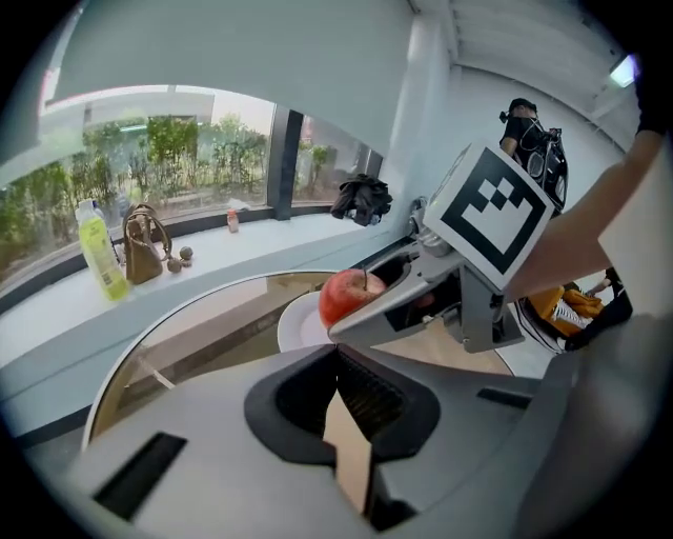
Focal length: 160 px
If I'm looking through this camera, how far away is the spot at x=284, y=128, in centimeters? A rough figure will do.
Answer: It's about 56 cm away.
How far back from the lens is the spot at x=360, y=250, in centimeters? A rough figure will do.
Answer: Depth: 117 cm.
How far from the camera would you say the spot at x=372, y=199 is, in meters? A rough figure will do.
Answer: Maybe 1.13 m.
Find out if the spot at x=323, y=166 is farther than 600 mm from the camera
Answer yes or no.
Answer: Yes
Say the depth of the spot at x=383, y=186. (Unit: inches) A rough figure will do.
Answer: About 48 in from the camera.
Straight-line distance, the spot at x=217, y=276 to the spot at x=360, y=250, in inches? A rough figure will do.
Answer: That's roughly 37 in.
